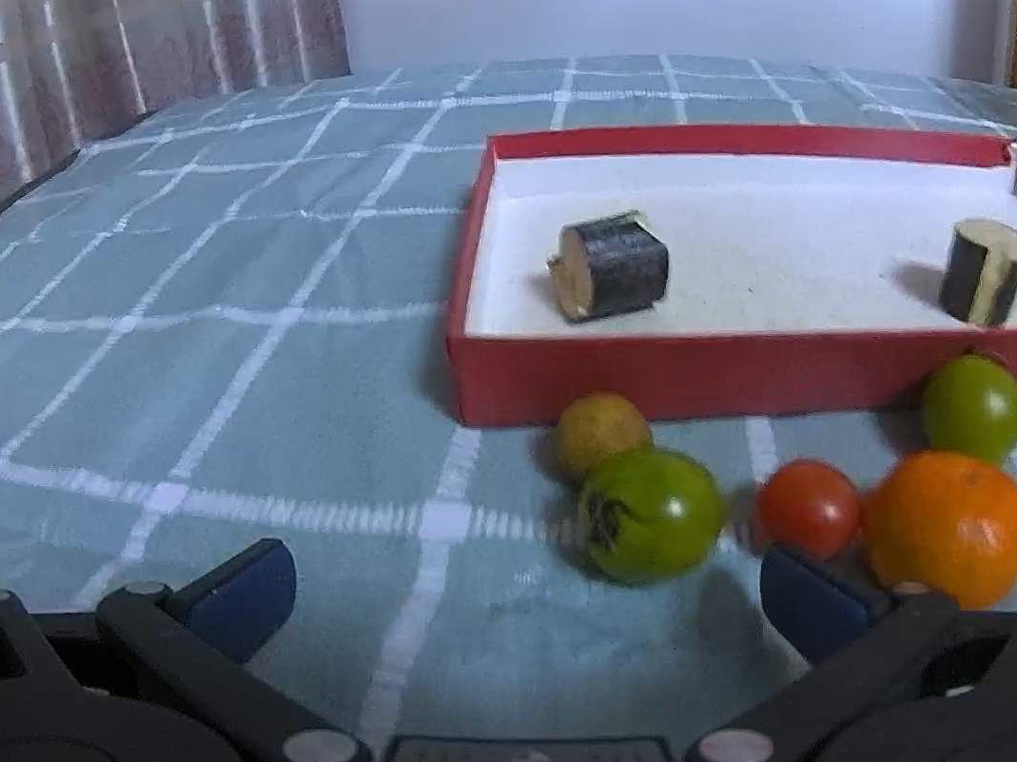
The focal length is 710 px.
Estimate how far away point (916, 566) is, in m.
0.137
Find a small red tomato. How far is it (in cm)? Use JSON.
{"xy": [805, 508], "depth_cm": 15.7}
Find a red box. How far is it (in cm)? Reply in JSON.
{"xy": [831, 203], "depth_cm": 33.1}
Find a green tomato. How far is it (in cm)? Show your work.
Position in the image: (652, 508)
Edge pixels: (586, 545), (714, 481)
Span in pixels = sqrt((714 - 586)**2 + (545 - 481)**2) = 143 px
True span ~ 3.2 cm
Depth = focal length * true span / span in pixels = 710 * 3.2 / 143 = 15.9 cm
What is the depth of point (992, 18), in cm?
84.0
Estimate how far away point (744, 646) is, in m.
0.146
